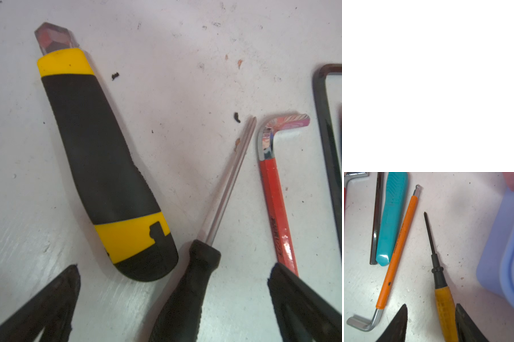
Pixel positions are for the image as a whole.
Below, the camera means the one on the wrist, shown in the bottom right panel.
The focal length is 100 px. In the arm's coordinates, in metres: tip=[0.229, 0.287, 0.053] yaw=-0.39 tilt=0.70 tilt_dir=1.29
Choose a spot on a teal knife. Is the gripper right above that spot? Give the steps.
Teal knife: at (391, 222)
Where the gripper would land: (431, 300)
Offset right in the image ≈ -0.056 m
Offset up in the image ≈ 0.101 m
Image right, in the arm's axes = (cos(yaw), sin(yaw)) = (cos(-0.39), sin(-0.39)) = (0.925, -0.380)
Image up, in the arm's axes = (-sin(yaw), cos(yaw)) = (0.380, 0.925)
Move = offset right * image right + offset up * image up = -0.056 * (0.925, -0.380) + 0.101 * (0.380, 0.925) = (-0.013, 0.115) m
New position = tip + move = (0.229, 0.287) + (-0.013, 0.115) = (0.216, 0.402) m
Distance to move = sqrt((-0.013)^2 + 0.115^2) = 0.116 m
Lined up (within 0.02 m)? 0.116 >= 0.02, so no
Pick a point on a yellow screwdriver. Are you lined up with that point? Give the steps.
Yellow screwdriver: at (444, 312)
Where the gripper would land: (431, 300)
Offset right in the image ≈ 0.016 m
Offset up in the image ≈ -0.008 m
Image right, in the arm's axes = (cos(yaw), sin(yaw)) = (cos(-0.39), sin(-0.39)) = (0.925, -0.380)
Image up, in the arm's axes = (-sin(yaw), cos(yaw)) = (0.380, 0.925)
Move = offset right * image right + offset up * image up = 0.016 * (0.925, -0.380) + (-0.008) * (0.380, 0.925) = (0.012, -0.013) m
New position = tip + move = (0.229, 0.287) + (0.012, -0.013) = (0.241, 0.274) m
Distance to move = sqrt(0.012^2 + (-0.013)^2) = 0.018 m
Lined up (within 0.02 m)? 0.018 < 0.02, so yes
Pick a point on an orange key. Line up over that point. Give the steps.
Orange key: at (397, 249)
Where the gripper would land: (431, 300)
Offset right in the image ≈ -0.045 m
Offset up in the image ≈ 0.065 m
Image right, in the arm's axes = (cos(yaw), sin(yaw)) = (cos(-0.39), sin(-0.39)) = (0.925, -0.380)
Image up, in the arm's axes = (-sin(yaw), cos(yaw)) = (0.380, 0.925)
Move = offset right * image right + offset up * image up = -0.045 * (0.925, -0.380) + 0.065 * (0.380, 0.925) = (-0.017, 0.077) m
New position = tip + move = (0.229, 0.287) + (-0.017, 0.077) = (0.212, 0.364) m
Distance to move = sqrt((-0.017)^2 + 0.077^2) = 0.079 m
Lined up to begin with (within 0.02 m)? 0.079 >= 0.02, so no
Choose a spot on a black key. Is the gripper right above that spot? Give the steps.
Black key: at (376, 218)
Where the gripper would land: (431, 300)
Offset right in the image ≈ -0.083 m
Offset up in the image ≈ 0.113 m
Image right, in the arm's axes = (cos(yaw), sin(yaw)) = (cos(-0.39), sin(-0.39)) = (0.925, -0.380)
Image up, in the arm's axes = (-sin(yaw), cos(yaw)) = (0.380, 0.925)
Move = offset right * image right + offset up * image up = -0.083 * (0.925, -0.380) + 0.113 * (0.380, 0.925) = (-0.034, 0.136) m
New position = tip + move = (0.229, 0.287) + (-0.034, 0.136) = (0.195, 0.423) m
Distance to move = sqrt((-0.034)^2 + 0.136^2) = 0.140 m
Lined up (within 0.02 m)? 0.140 >= 0.02, so no
